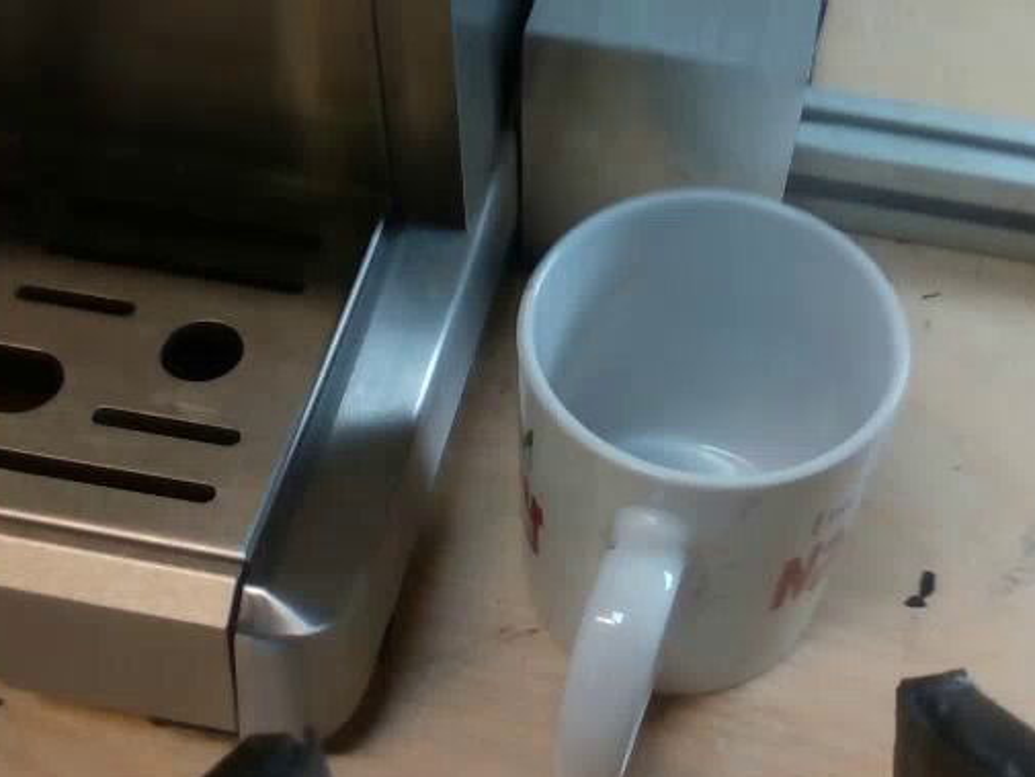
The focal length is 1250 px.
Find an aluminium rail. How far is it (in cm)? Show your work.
Location: (1017, 175)
Edges: (1002, 254), (1023, 125)
Size in the image = sqrt((1023 - 1002)^2 + (254 - 125)^2) = 131 px
Physical size ≈ 4.0 cm
Depth = focal length * physical size / size in the image = 1250 * 4.0 / 131 = 38.2 cm
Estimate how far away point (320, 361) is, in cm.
30.0
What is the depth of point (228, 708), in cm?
28.8
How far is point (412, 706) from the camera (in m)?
0.317
